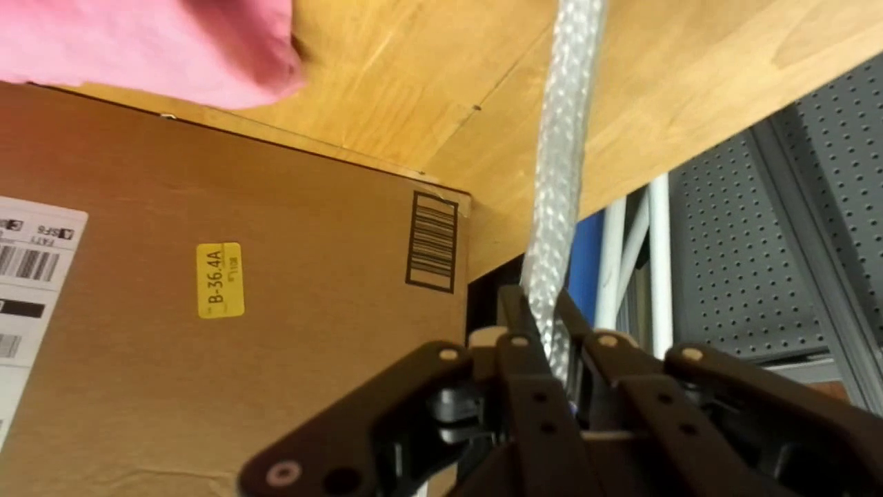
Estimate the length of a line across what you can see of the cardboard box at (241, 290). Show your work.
Physical size: about 24.9 cm
Edge pixels: (62, 290), (465, 290)
Size in the image = 465 - 62 = 403 px
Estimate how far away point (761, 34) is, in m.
0.248
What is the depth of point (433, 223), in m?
0.391
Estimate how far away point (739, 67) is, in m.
0.268
